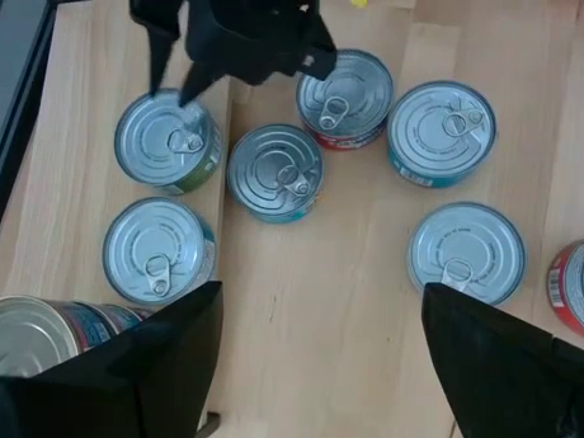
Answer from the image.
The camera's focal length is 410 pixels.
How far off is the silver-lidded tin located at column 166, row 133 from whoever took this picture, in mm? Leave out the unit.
336

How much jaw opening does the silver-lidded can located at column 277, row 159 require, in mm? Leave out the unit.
84

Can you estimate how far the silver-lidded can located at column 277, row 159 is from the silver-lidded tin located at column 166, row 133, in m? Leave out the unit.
0.096

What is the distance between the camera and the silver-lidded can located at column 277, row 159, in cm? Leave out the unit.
36.4

